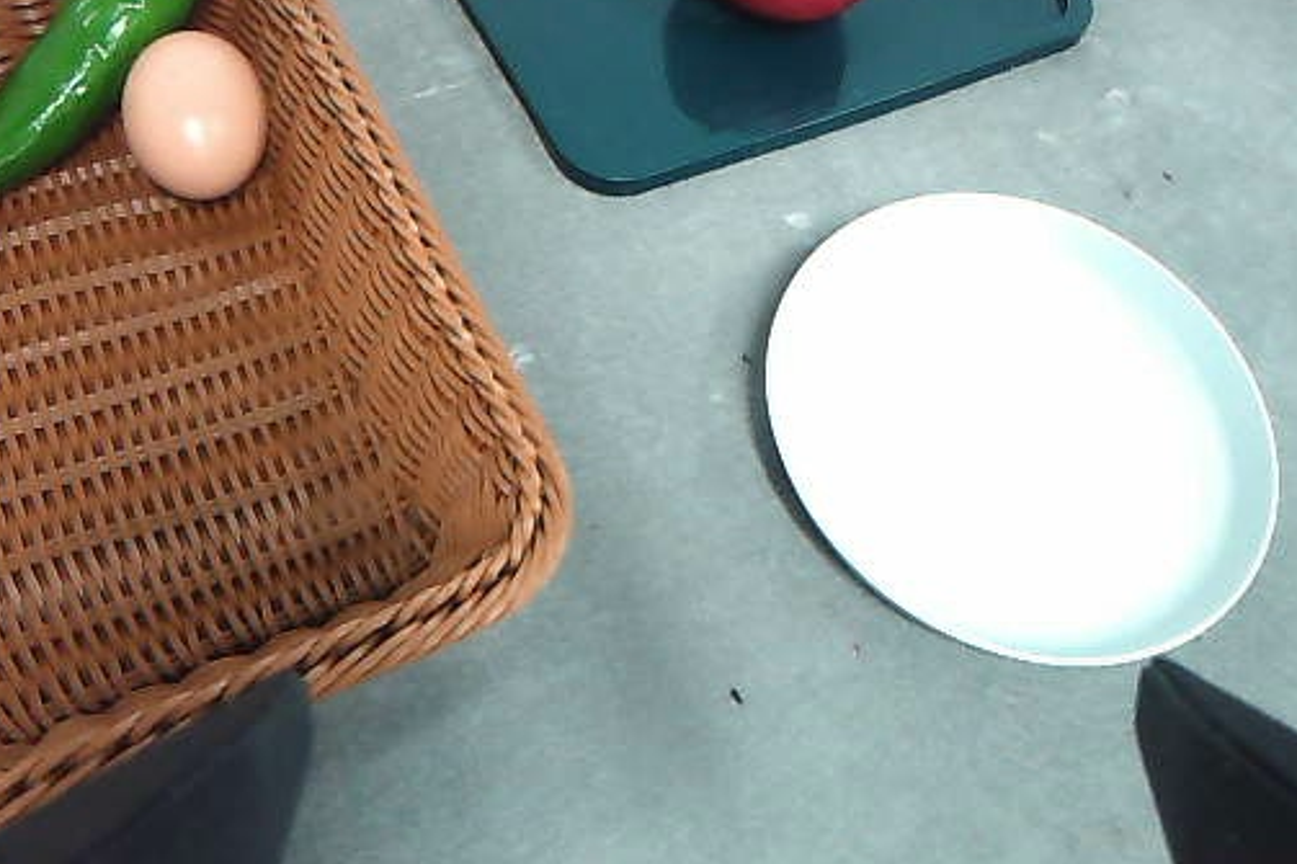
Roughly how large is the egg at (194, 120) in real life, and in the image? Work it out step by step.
Actual size: about 5.4 cm
Edges: (194, 32), (194, 199)
Apparent size = 199 - 32 = 167 px
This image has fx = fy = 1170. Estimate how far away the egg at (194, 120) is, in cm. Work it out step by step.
Depth = focal length * actual size / apparent size = 1170 * 5.4 / 167 = 37.8 cm
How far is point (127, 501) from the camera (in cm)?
34.5
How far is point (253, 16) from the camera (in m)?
0.397
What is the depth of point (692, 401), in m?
0.411
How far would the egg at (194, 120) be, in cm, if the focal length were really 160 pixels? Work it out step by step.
Depth = focal length * actual size / apparent size = 160 * 5.4 / 167 = 5.2 cm
